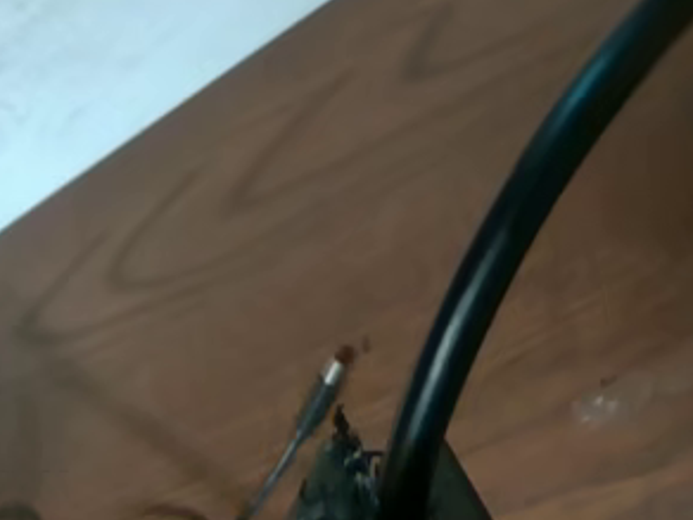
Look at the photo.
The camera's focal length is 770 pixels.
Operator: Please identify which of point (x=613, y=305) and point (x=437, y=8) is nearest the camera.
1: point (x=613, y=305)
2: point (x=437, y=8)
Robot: 1
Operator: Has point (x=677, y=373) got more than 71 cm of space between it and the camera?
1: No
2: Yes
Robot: 1
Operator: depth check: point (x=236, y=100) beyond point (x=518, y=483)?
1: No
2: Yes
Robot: 2
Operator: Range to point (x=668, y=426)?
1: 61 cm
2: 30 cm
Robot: 2
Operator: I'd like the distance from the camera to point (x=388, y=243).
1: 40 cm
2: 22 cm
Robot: 1
